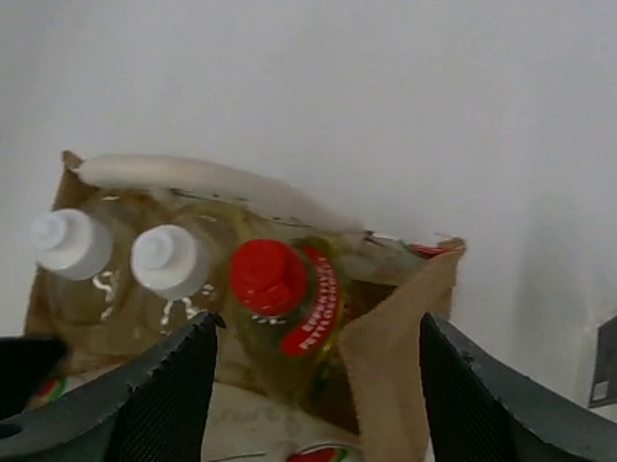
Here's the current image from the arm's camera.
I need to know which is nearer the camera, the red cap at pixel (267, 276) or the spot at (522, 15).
red cap at pixel (267, 276)
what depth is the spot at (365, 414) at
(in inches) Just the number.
9.3
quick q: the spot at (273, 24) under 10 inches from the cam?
No.
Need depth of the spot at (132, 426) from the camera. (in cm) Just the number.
8.5
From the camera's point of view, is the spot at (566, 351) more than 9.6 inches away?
Yes.
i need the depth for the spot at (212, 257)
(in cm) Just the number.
26.3
